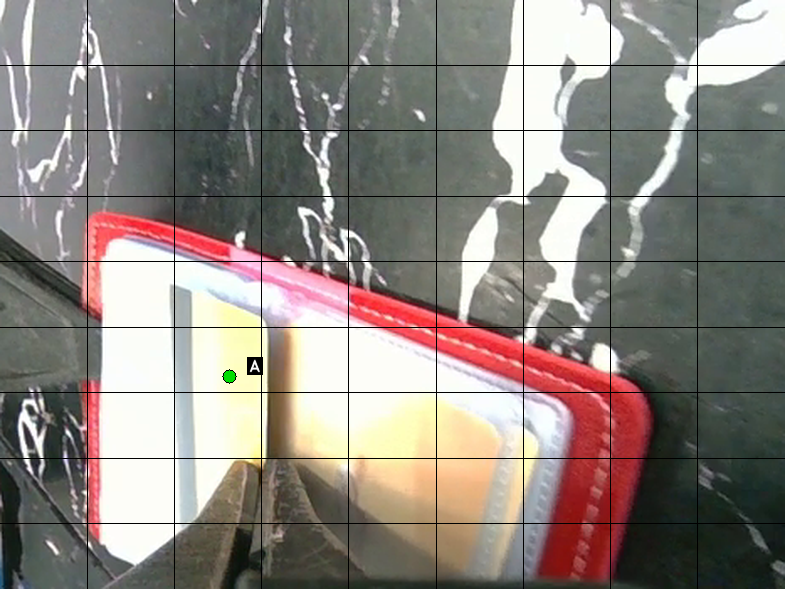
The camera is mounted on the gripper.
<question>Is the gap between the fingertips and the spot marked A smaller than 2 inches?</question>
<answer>yes</answer>
